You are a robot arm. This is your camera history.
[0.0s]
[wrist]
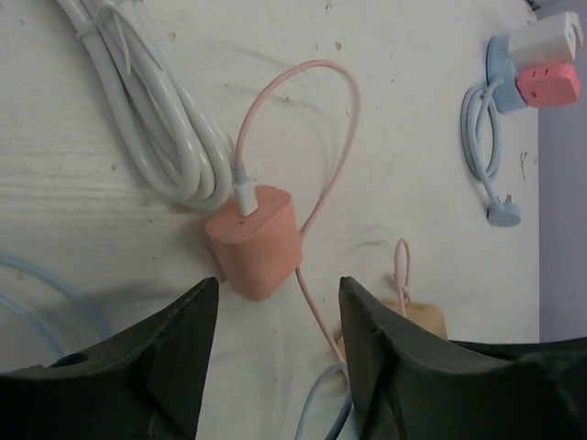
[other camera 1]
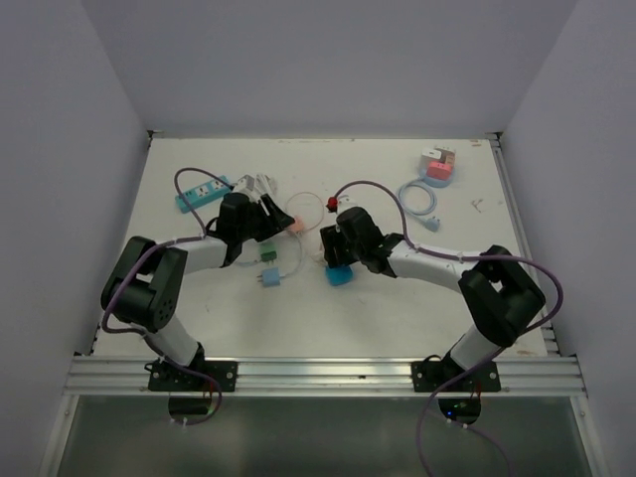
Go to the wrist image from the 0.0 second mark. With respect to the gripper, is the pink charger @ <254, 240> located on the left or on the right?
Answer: left
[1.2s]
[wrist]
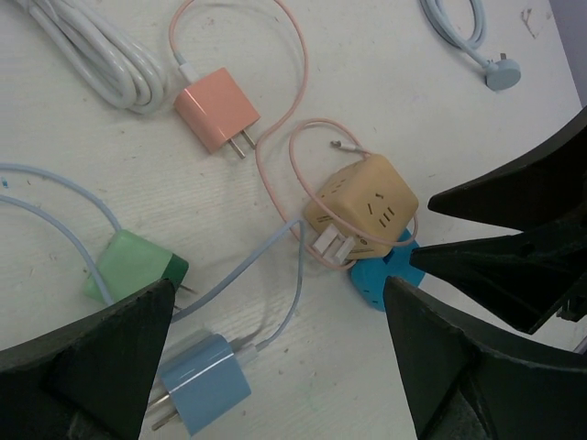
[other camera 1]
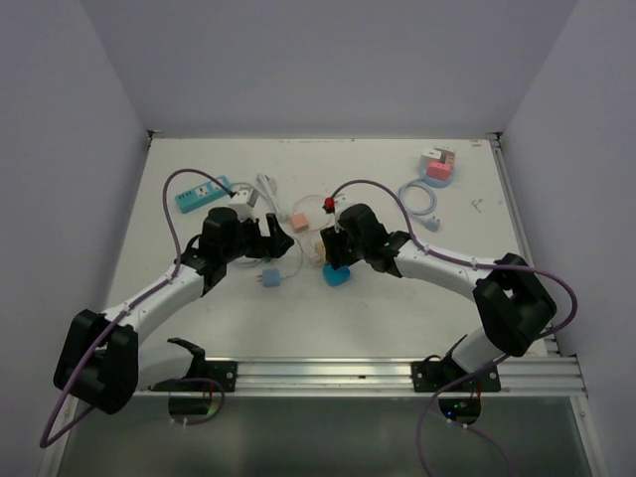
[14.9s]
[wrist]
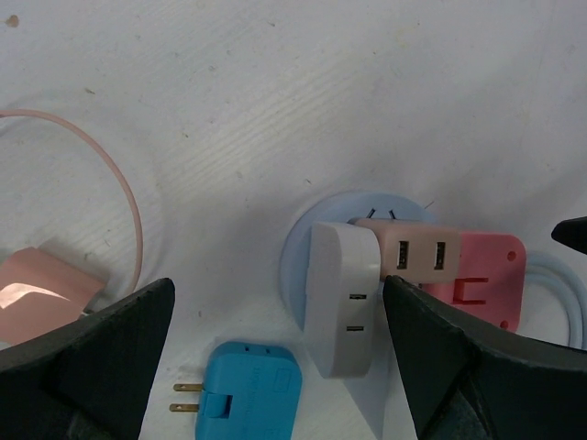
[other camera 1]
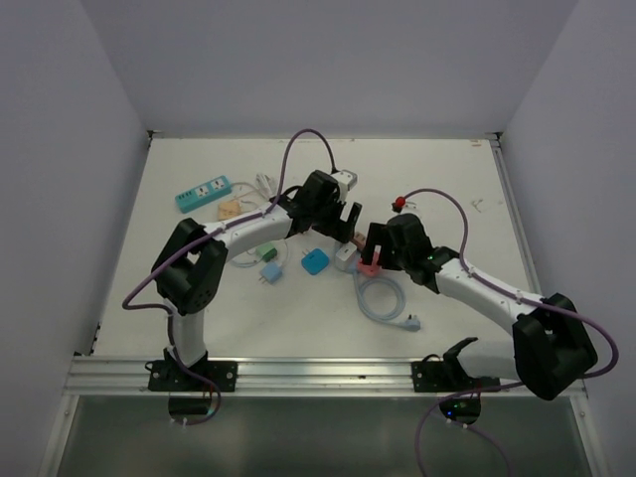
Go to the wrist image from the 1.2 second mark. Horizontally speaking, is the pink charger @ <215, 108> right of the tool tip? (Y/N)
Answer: N
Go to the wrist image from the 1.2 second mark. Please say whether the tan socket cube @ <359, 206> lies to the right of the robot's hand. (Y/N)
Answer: Y
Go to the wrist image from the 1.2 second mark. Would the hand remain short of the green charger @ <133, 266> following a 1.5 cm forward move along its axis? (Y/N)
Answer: Y
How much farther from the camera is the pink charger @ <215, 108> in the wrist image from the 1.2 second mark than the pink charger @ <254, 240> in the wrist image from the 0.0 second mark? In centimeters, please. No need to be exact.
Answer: 8 cm
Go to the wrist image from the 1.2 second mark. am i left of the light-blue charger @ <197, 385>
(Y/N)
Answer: N
